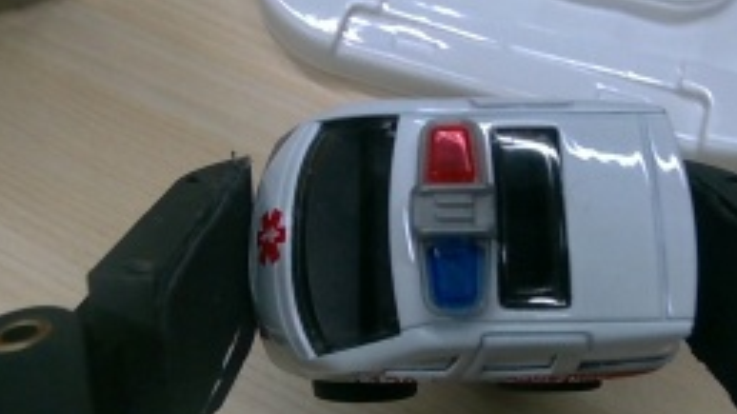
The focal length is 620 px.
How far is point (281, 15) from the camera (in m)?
0.165
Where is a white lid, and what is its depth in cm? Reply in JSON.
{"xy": [704, 7], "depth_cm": 15.9}
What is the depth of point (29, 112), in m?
0.173
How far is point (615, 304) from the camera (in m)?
0.074
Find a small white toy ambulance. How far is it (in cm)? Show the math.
Location: (475, 246)
Endpoints: (253, 258), (692, 231)
Apparent size = √((692 − 253)² + (258 − 231)²) = 440 px
Real size ≈ 5.7 cm
Distance = focal length × real size / apparent size = 620 × 5.7 / 440 = 8.0 cm
